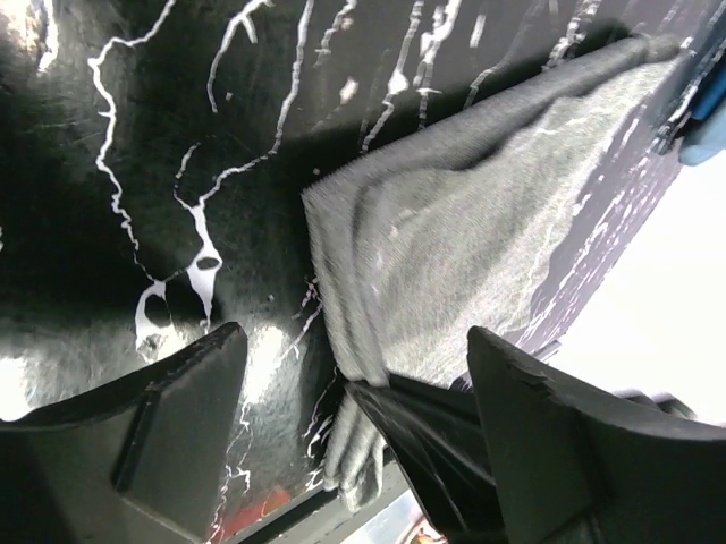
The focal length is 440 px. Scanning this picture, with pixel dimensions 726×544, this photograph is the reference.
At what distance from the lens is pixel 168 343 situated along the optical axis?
13.8 centimetres

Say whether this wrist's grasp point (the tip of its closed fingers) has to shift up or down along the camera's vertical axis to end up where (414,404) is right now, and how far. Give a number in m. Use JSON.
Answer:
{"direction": "down", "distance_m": 0.034}

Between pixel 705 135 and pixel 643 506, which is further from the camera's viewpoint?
pixel 705 135

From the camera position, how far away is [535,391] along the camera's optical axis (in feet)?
0.29

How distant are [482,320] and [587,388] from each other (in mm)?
243

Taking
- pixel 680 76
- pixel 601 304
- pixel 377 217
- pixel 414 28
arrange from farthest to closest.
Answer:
pixel 601 304, pixel 680 76, pixel 377 217, pixel 414 28

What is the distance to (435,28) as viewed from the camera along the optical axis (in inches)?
5.50

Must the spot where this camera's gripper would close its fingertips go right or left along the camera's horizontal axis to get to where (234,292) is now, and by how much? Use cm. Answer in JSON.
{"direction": "left", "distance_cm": 4.1}

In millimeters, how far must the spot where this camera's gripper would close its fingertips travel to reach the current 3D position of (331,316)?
24

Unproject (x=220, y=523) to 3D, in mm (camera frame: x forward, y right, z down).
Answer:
(240, -79, 135)

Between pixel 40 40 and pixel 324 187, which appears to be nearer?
pixel 40 40

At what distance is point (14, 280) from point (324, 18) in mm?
95

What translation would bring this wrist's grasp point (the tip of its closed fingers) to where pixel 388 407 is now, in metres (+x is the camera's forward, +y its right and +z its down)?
(0.041, 0.012, 0.037)

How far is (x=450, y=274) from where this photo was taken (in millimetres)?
246

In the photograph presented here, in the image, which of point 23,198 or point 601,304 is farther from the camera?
point 601,304

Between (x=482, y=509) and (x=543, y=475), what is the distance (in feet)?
0.36

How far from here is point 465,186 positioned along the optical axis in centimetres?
19.4

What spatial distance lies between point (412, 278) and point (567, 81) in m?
0.11

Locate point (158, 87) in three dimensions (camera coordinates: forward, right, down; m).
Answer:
(0.094, -0.044, -0.040)

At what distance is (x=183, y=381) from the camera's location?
0.09 meters

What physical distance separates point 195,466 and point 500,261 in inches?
8.89

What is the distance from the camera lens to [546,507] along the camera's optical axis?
0.08 metres

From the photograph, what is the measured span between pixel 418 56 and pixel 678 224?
2.334ft

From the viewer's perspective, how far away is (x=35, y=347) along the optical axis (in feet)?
0.35

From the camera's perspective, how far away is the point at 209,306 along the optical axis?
141mm

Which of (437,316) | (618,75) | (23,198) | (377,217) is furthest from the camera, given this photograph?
(437,316)

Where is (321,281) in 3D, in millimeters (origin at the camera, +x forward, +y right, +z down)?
(159, -15, 2)
